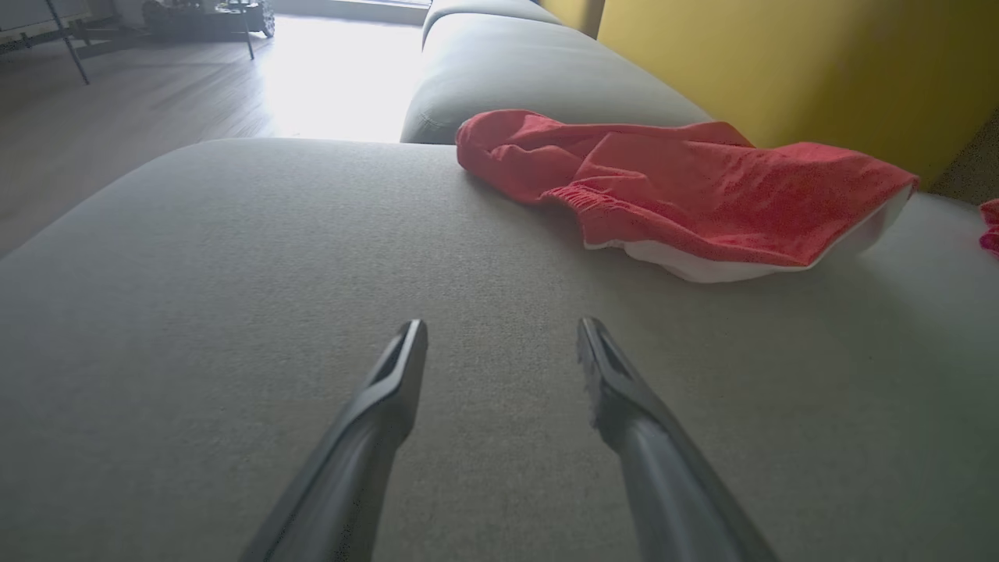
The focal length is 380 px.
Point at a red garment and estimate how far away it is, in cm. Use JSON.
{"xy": [677, 188], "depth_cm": 27.6}
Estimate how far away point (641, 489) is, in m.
0.07
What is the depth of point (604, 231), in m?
0.23
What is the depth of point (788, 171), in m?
0.24
